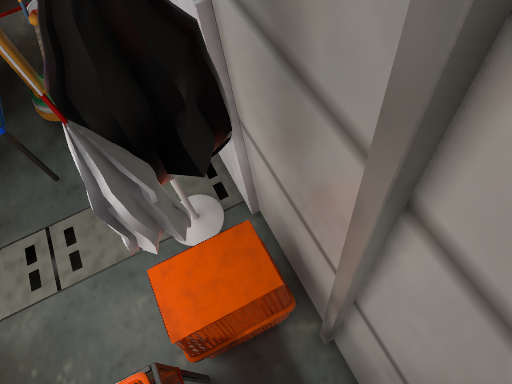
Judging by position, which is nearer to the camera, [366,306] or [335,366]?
[366,306]

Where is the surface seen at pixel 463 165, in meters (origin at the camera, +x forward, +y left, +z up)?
(0.367, -0.211, 0.027)

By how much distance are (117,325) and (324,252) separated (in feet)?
4.29

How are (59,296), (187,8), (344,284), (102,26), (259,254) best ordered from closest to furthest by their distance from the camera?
1. (102,26)
2. (344,284)
3. (187,8)
4. (259,254)
5. (59,296)

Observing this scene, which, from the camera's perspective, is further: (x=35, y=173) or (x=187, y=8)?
(x=35, y=173)

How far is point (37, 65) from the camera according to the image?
2.98 metres

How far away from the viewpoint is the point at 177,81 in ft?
1.87

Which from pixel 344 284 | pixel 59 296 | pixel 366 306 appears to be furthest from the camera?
pixel 59 296

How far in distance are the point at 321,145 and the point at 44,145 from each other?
8.034 ft

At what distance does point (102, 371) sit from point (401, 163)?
1.89 metres

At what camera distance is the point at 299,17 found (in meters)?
0.55

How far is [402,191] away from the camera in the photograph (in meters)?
0.45

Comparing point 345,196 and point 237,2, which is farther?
point 237,2

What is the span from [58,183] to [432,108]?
8.221 feet

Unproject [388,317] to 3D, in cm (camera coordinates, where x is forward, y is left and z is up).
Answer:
(81.0, -29.7, -28.1)

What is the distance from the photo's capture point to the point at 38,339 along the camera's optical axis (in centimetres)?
187.9

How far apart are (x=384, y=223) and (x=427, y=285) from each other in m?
0.13

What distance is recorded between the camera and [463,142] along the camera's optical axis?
1.158 feet

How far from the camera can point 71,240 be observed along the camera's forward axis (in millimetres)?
2281

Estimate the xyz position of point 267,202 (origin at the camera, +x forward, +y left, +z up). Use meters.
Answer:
(1.697, -0.054, -0.049)

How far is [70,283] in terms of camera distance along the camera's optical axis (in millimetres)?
2011

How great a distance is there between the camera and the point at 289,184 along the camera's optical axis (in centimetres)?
111.6

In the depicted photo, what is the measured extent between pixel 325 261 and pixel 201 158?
1.930 feet
